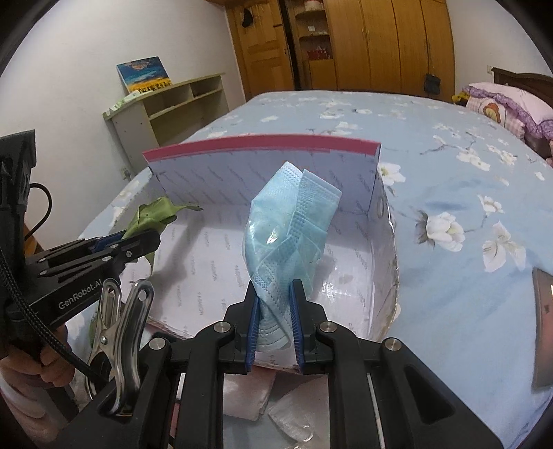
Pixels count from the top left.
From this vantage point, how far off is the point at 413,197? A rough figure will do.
Roughly 22cm

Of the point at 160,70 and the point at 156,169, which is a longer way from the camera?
The point at 160,70

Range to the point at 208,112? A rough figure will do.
Roughly 188cm

